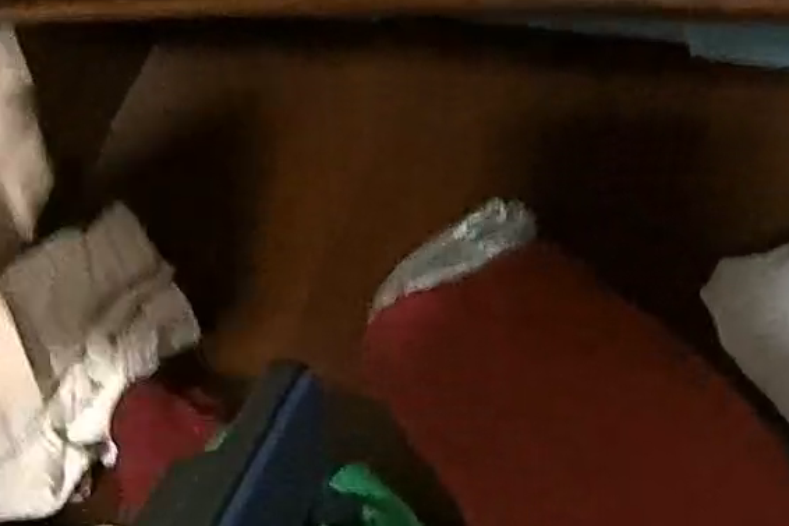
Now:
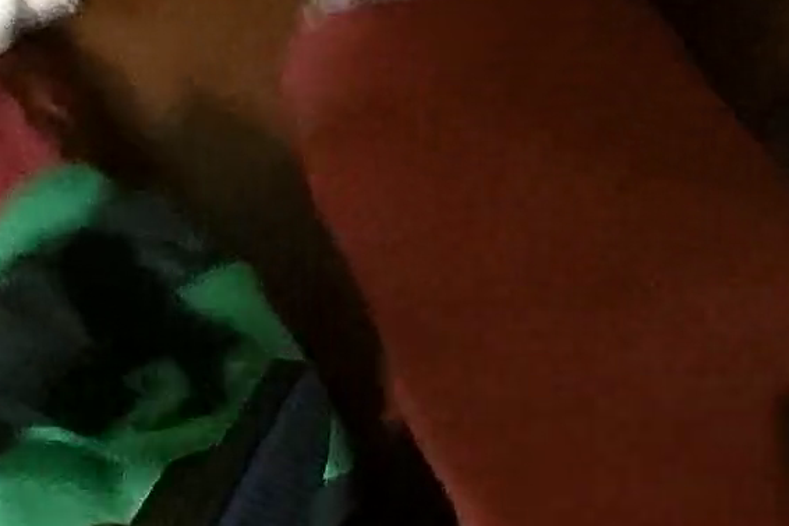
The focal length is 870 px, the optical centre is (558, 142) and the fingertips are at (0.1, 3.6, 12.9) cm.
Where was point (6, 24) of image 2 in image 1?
[153, 354]
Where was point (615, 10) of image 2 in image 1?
[556, 266]
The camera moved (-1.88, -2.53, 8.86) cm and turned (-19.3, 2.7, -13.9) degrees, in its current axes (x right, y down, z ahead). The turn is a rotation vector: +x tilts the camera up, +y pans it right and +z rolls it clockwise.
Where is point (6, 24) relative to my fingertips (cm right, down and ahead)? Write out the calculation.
Same point in image 1: (153, 354)
Lens distortion: too large to triangulate
Estimated depth ≈ 18.3 cm
Right of the camera ≈ -13.8 cm
Down from the camera ≈ -2.9 cm
Offset = (right, down, depth) - fingertips = (-13.8, -2.9, 18.3) - (0.1, 3.6, 12.9) = (-13.9, -6.5, 5.4) cm
Between the fingers? no
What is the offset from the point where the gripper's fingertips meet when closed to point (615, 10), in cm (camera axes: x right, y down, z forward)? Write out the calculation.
Same point in image 1: (556, 266)
Lens distortion: small
Without the rotation = (556, 266) rotated by (19.3, -2.7, 13.9) degrees = (521, -37)
Parallax in x = 521 - 615 = -94 px
Pixels from centre = 521 - 558 = -37 px
Depth = (focal length · move right - pixels from centre · move ahead) / parallax = (870 · (-1.88) - (-37) · 8.86) / (-94) = (-1635.6 - (-327.82)) / (-94) = -1307.78 / (-94) = 13.9 cm
Right of the camera = (x - centre x) · depth / focal length = (615 - 558) · 13.9 / 870 = 0.9 cm
Down from the camera = (y - centre y) · depth / focal length = (10 - 142) · 13.9 / 870 = -2.1 cm
Offset = (right, down, depth) - fingertips = (0.9, -2.1, 13.9) - (0.1, 3.6, 12.9) = (0.8, -5.7, 1.0) cm
Between the fingers? no
